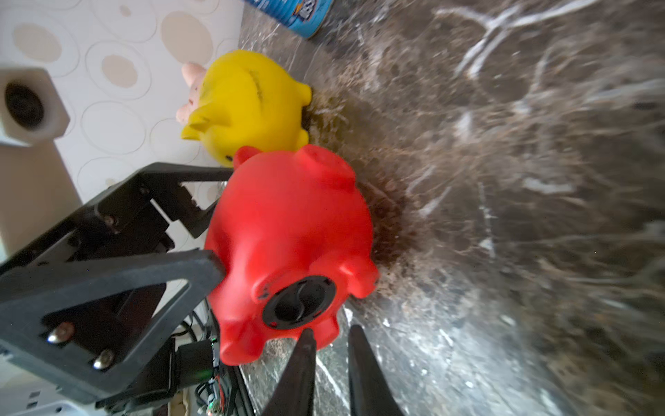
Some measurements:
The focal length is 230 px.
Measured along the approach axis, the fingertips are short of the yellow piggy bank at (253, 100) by 16 centimetres.
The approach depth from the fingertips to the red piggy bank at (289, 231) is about 3 centimetres.
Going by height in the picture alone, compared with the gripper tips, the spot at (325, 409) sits lower.
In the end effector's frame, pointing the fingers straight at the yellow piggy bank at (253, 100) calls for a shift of 7 centimetres left and 7 centimetres up.
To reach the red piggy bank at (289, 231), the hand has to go left.
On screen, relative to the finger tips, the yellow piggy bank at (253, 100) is higher.
